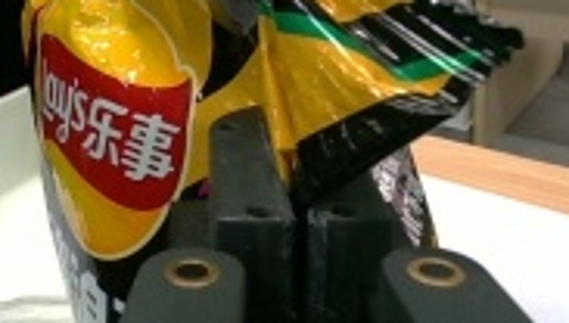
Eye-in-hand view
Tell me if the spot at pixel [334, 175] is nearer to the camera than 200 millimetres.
Yes.

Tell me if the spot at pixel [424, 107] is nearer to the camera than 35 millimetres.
No.

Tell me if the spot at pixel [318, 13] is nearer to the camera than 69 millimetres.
No.

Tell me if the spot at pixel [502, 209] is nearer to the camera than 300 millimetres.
No.

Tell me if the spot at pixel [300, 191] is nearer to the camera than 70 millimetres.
No.

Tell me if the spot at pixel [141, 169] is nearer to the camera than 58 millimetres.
No.

